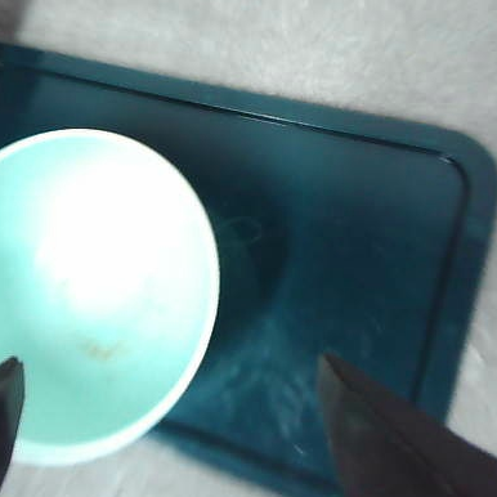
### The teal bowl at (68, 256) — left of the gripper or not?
Yep.

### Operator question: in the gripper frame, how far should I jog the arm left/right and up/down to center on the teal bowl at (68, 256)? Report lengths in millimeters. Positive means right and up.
(-48, -37)

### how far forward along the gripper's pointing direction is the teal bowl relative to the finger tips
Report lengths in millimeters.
148

